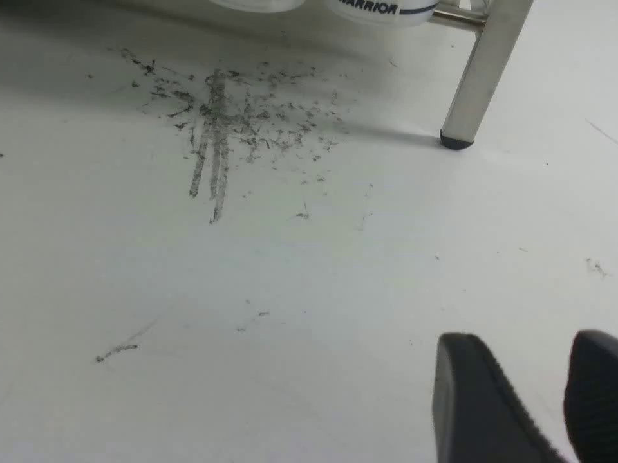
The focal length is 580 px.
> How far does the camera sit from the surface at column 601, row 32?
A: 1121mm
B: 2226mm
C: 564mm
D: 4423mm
C
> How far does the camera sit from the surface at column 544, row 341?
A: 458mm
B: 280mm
B
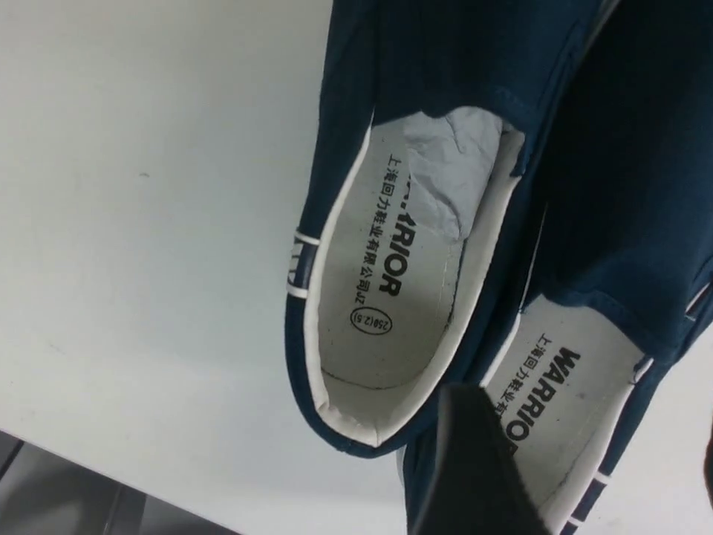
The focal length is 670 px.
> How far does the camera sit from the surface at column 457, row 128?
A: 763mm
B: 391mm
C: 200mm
C
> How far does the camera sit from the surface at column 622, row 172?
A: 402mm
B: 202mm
B
